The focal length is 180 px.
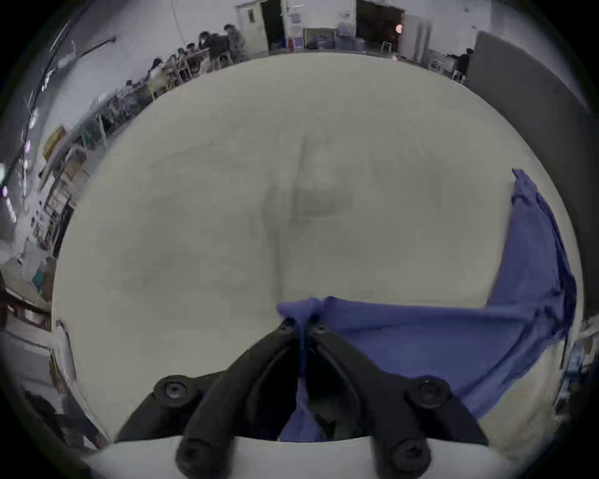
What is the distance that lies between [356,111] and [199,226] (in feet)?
1.01

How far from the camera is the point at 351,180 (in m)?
0.20

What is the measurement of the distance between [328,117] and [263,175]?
0.16m

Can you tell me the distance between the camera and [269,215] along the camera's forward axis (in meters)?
0.19

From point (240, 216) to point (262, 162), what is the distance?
3.27 inches

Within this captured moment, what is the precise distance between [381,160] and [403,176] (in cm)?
3.7

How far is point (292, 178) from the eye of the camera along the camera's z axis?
7.96 inches

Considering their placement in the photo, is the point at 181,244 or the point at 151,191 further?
the point at 151,191

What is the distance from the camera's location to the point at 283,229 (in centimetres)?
18.6

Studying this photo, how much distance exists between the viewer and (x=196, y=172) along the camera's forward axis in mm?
232

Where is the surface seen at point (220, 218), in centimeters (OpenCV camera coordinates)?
(-9.4, -2.6, 19.7)

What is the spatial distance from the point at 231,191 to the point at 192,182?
0.08 m

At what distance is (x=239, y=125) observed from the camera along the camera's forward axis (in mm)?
266

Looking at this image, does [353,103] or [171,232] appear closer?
[171,232]

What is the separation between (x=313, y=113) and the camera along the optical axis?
0.26 meters

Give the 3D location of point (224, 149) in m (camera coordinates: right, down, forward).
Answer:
(-0.120, -0.145, 0.245)

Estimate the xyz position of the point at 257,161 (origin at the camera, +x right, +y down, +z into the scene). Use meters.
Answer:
(-0.058, -0.107, 0.223)

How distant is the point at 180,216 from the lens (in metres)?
0.20

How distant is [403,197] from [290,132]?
185 mm

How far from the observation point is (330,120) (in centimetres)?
24.3
